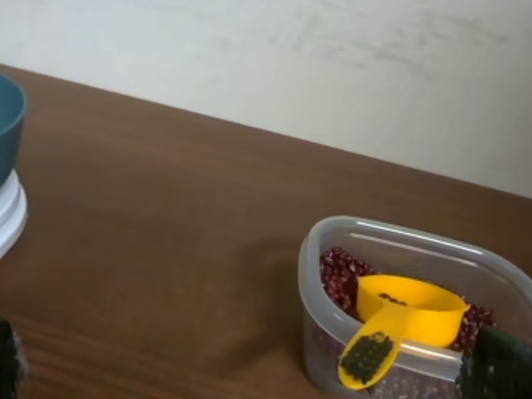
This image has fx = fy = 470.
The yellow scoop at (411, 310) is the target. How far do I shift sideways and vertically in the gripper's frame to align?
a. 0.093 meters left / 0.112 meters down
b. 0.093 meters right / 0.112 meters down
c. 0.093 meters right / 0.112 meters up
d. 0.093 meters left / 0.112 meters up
b. 0.093 meters right / 0.112 meters down
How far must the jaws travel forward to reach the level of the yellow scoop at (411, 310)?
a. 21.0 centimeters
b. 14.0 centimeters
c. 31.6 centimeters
b. 14.0 centimeters
